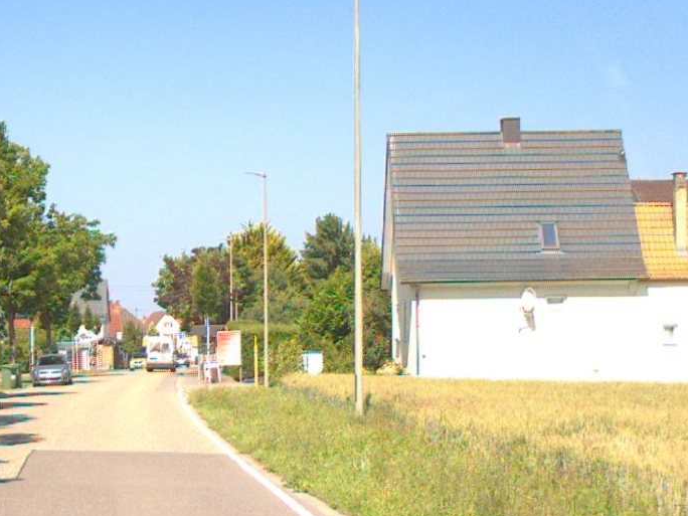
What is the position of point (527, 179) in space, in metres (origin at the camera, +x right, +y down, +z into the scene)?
(7.29, -2.99, 66.88)

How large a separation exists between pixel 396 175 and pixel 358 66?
35.6 m

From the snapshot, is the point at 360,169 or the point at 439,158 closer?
the point at 360,169

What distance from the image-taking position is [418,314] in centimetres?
6379

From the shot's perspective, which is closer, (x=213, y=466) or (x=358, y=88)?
(x=213, y=466)

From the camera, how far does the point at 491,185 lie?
219 ft

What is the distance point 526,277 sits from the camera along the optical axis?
63.9 meters

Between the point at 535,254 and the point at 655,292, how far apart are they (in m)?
4.70

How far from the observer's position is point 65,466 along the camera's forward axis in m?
20.7

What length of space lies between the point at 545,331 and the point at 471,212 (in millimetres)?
5446

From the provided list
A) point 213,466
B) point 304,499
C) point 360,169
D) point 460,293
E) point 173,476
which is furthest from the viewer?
point 460,293

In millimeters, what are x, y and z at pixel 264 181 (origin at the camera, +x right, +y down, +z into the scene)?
(-3193, -2890, 64626)

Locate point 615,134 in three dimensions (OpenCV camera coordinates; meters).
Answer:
(10.90, -4.76, 68.35)

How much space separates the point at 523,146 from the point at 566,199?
2943 millimetres

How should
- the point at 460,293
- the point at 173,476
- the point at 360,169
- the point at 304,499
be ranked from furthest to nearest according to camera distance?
the point at 460,293 > the point at 360,169 > the point at 173,476 > the point at 304,499

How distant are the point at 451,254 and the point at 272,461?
43550 millimetres

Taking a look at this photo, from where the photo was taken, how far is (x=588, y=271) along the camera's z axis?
64.2 metres

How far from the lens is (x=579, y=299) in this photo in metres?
64.2

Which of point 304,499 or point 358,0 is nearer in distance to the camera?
point 304,499

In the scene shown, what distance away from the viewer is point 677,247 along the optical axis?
65.6m

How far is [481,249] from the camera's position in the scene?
64740 millimetres

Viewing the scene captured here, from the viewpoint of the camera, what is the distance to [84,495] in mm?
16649

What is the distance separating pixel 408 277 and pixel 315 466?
4456cm
